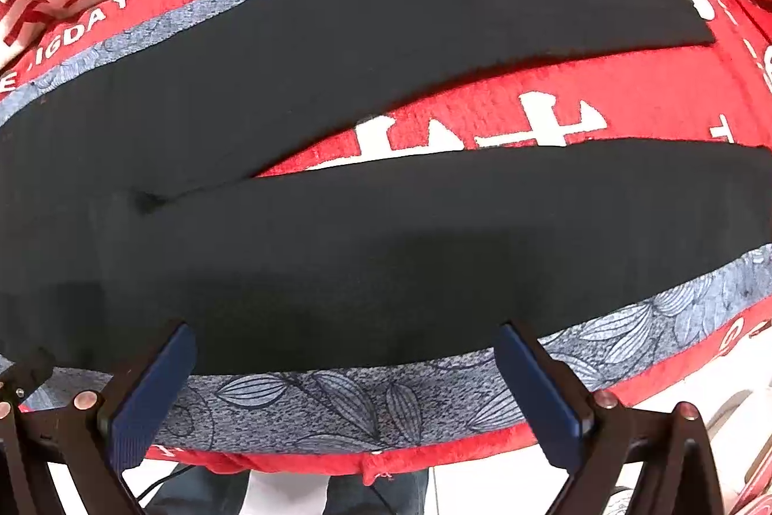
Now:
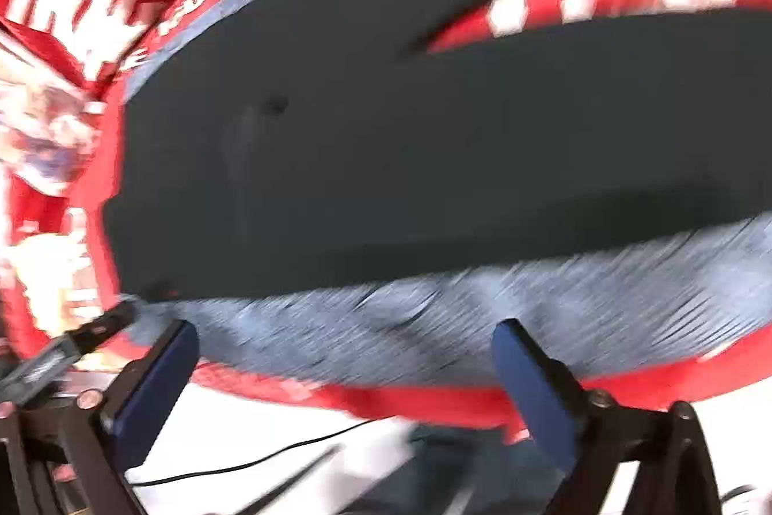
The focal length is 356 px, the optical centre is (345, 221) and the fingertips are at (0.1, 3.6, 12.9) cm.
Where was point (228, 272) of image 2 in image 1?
[93, 347]
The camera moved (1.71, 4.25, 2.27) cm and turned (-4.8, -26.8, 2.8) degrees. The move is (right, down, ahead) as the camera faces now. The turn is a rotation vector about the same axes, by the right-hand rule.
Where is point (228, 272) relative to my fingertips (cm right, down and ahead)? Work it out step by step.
In image 1: (93, 347)
Lens distortion: too large to triangulate
Estimated depth: about 24.6 cm
Right of the camera: about -8.5 cm
Down from the camera: about 3.7 cm
From the fingertips = (right, down, depth) - fingertips = (-8.5, 3.7, 24.6) - (0.1, 3.6, 12.9) = (-8.6, 0.1, 11.7) cm
Between the fingers? no
